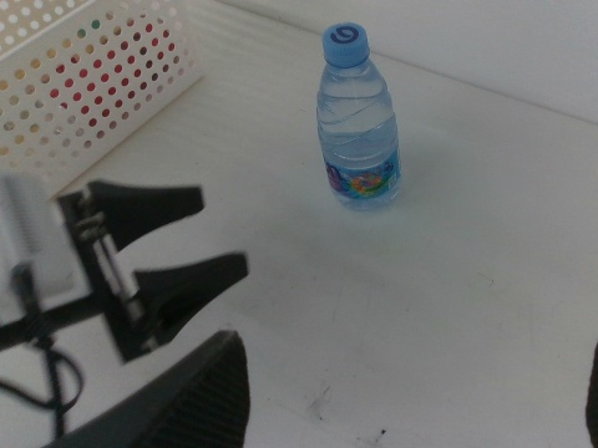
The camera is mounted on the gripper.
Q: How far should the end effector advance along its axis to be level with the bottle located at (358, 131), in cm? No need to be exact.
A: 33 centimeters.
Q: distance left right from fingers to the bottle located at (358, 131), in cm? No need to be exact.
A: Left 3 centimeters.
